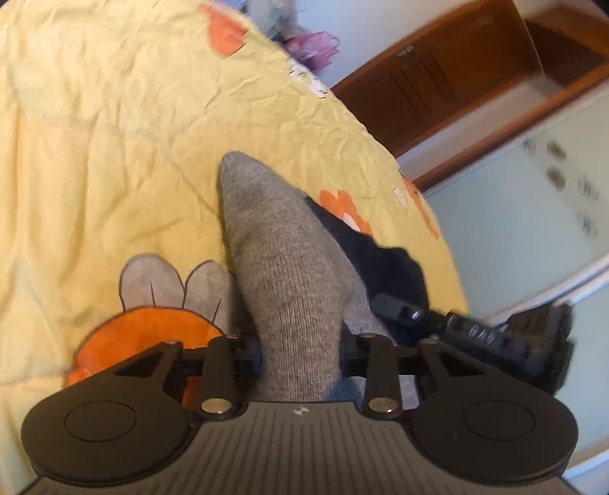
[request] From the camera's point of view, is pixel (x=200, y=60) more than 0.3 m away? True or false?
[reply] False
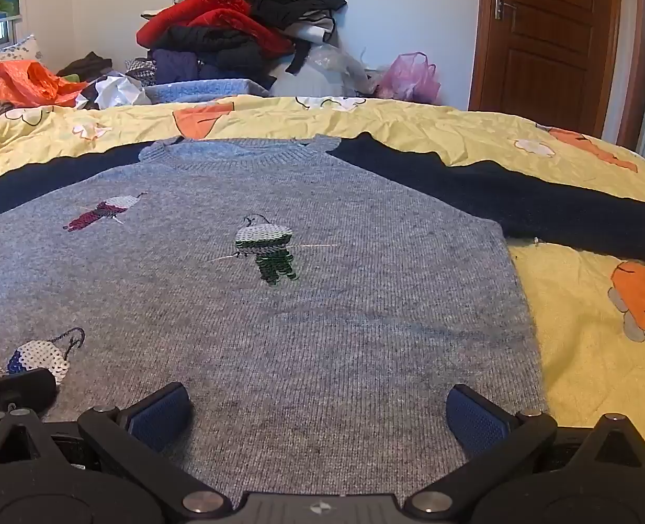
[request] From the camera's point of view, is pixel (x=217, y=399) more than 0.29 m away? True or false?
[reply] False
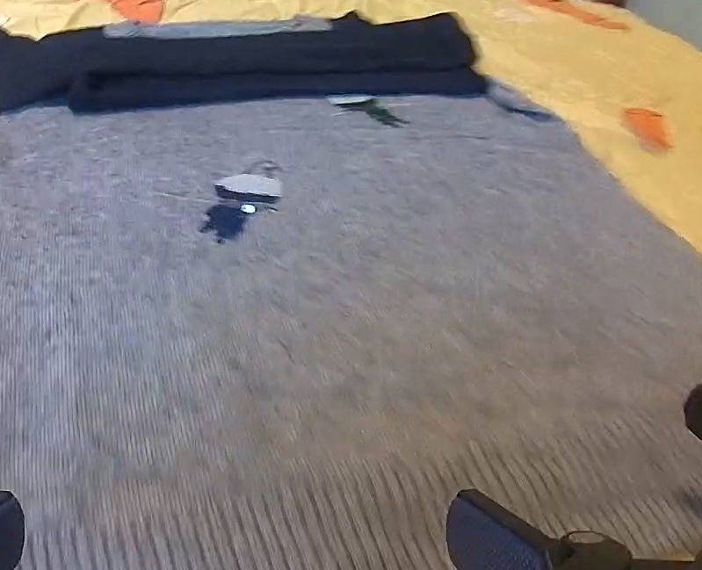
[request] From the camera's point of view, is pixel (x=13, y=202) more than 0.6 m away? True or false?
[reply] False
